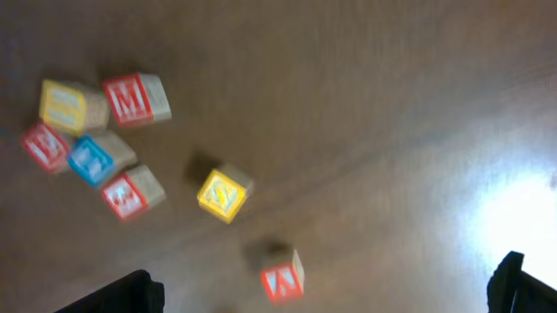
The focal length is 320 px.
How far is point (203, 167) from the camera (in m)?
0.281
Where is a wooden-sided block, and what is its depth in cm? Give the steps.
Pixel: (100, 155)
Edges: (85, 136), (113, 175)
Size in pixels = √((113 - 85)² + (175 - 136)²) = 48 px
Real size ≈ 3.6 cm
Depth = focal length × real size / size in pixels = 320 × 3.6 / 48 = 24.0 cm
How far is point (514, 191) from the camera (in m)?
0.277
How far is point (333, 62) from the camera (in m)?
0.256
